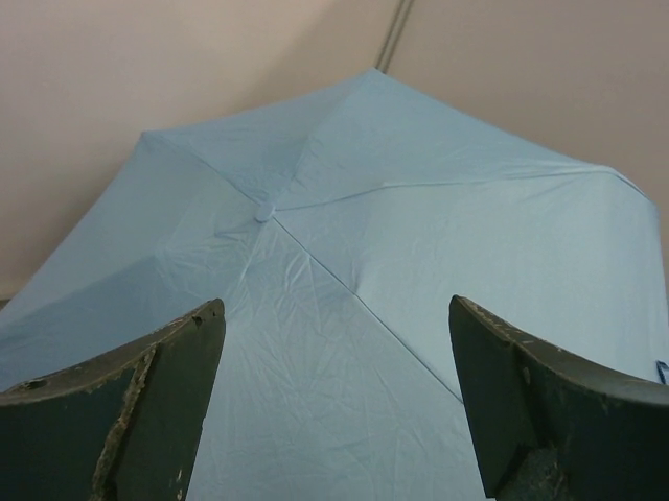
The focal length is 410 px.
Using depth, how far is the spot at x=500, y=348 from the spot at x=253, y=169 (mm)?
346
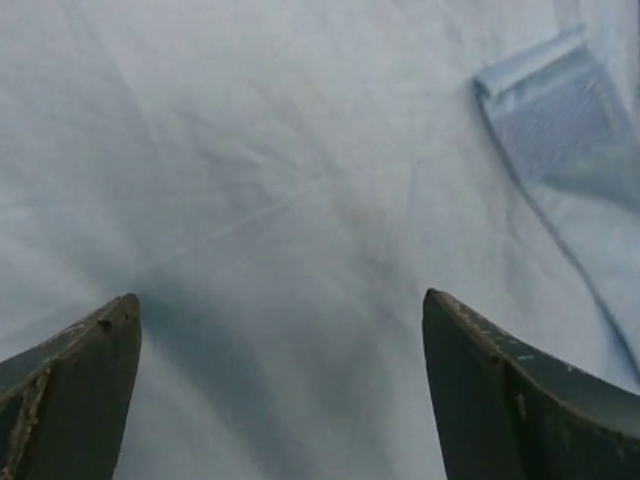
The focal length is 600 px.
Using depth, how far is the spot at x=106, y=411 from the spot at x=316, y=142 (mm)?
81
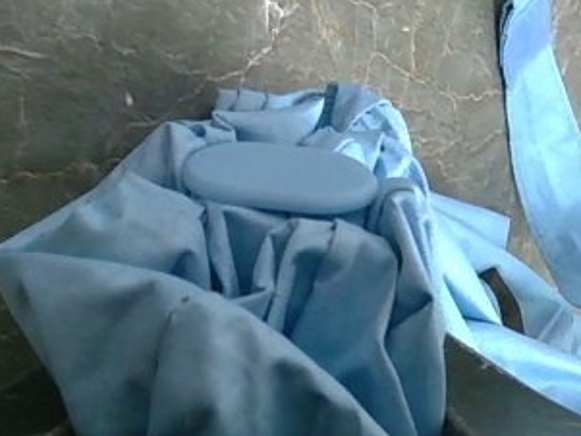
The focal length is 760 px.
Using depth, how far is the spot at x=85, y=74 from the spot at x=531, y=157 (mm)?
182
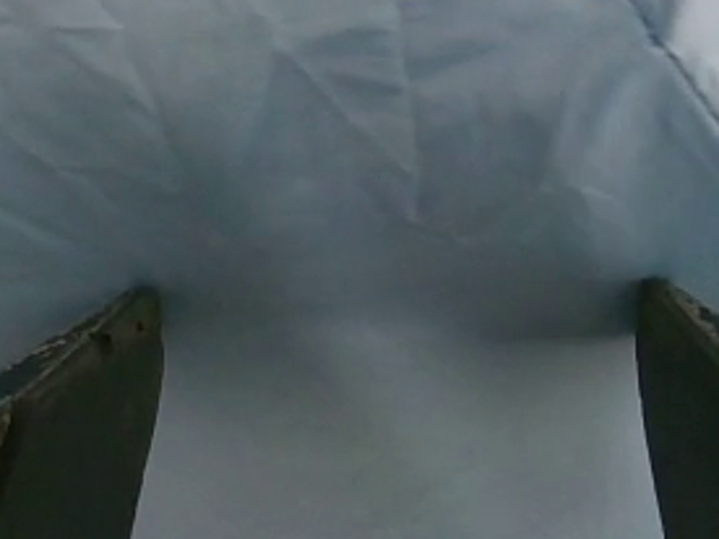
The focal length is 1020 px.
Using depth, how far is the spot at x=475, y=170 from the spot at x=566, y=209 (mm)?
14
